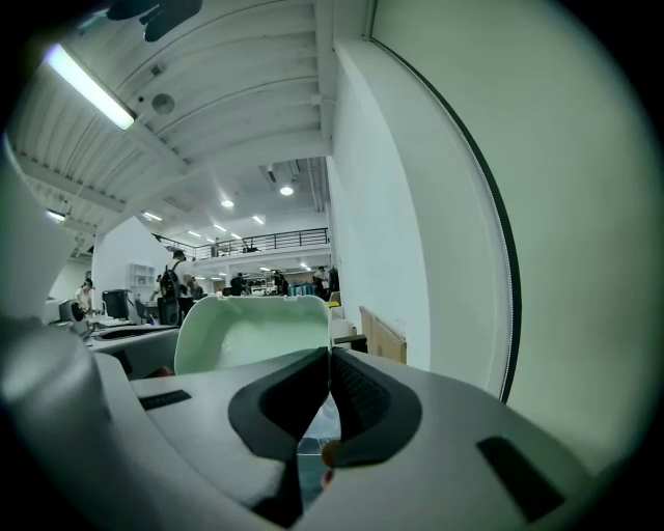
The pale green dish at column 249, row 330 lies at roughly 0.137 meters from the camera.
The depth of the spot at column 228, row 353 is 0.128 meters.
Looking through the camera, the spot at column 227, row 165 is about 1.553 meters away.
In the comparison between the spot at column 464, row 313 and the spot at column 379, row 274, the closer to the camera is the spot at column 464, row 313.
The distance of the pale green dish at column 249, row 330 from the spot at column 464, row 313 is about 0.327 meters.
